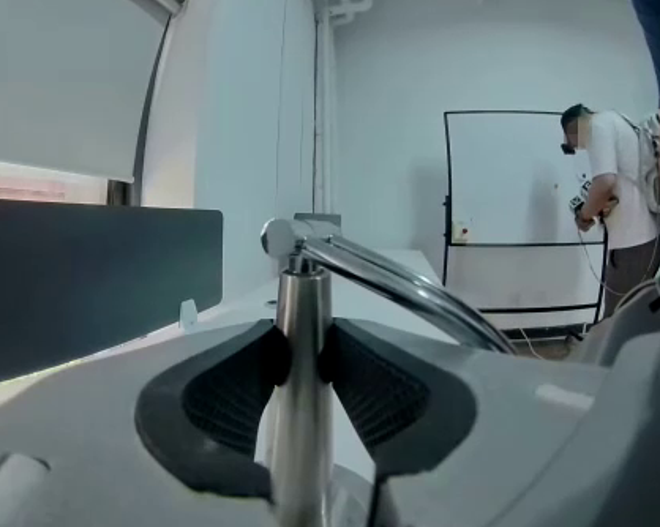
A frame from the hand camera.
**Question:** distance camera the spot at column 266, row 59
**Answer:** 29.5 inches

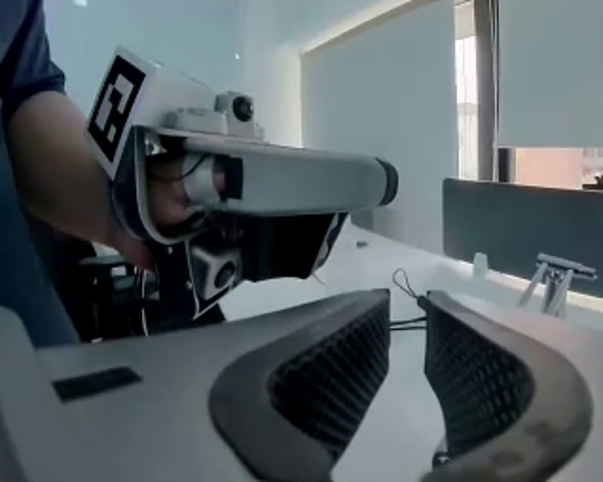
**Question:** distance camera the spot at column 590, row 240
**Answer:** 15.8 inches

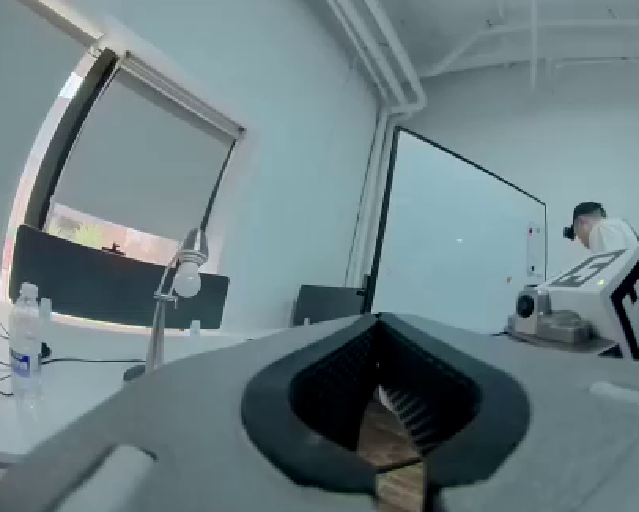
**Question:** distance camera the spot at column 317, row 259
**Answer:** 65.2 inches

